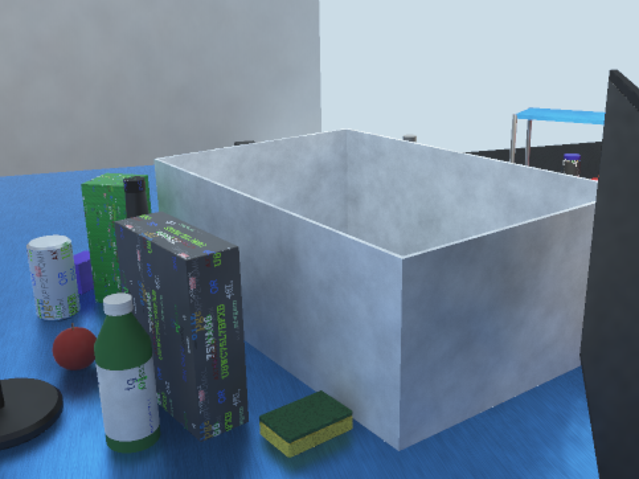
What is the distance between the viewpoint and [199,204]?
1069 mm

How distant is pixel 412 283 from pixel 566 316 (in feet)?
0.924

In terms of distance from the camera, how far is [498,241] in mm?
792

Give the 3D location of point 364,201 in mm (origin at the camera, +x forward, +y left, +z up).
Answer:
(1390, -86, 72)

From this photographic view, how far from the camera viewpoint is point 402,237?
51.96 inches

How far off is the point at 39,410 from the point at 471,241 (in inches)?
20.81

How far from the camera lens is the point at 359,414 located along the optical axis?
833 mm

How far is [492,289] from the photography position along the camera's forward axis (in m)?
0.808

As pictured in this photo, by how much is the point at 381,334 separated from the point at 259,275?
0.247 m

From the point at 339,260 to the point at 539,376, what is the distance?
306 mm

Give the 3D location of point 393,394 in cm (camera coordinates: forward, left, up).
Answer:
(77.1, -7.8, -16.4)

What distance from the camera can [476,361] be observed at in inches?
32.46

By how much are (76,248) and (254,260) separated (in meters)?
0.617

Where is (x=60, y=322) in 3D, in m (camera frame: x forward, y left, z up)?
(1.103, 0.400, -0.128)

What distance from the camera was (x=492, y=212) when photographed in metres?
1.133

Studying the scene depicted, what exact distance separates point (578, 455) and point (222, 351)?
0.392 meters

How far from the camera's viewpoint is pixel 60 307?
109.7 centimetres

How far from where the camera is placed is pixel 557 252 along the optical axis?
862 mm
